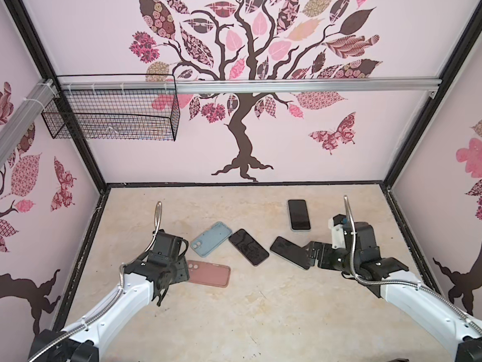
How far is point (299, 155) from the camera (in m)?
1.198
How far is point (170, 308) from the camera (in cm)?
90.8
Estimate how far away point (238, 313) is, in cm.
89.9
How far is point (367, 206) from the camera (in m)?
1.173
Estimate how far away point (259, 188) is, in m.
1.242
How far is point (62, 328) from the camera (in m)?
0.447
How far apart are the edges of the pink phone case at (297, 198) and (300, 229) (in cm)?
13.7
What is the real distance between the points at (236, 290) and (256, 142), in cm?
55.8
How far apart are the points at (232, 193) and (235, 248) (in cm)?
26.8
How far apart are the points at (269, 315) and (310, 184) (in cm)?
57.3
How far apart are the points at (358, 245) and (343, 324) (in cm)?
32.6
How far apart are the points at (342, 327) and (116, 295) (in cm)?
65.8
